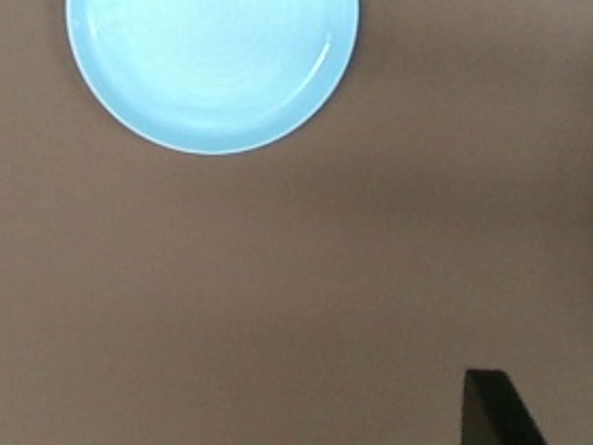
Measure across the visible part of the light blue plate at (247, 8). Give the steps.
Actual span: about 18.5 cm
Opposite edges: (67, 8), (357, 8)
Span in the image = 357 - 67 = 290 px
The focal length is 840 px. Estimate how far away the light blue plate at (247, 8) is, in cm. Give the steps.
Depth = focal length * actual span / span in the image = 840 * 18.5 / 290 = 53.6 cm
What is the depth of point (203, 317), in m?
0.583
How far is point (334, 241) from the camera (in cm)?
58.3
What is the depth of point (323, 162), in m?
0.573
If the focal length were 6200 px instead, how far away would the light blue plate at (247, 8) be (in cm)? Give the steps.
Depth = focal length * actual span / span in the image = 6200 * 18.5 / 290 = 395.5 cm
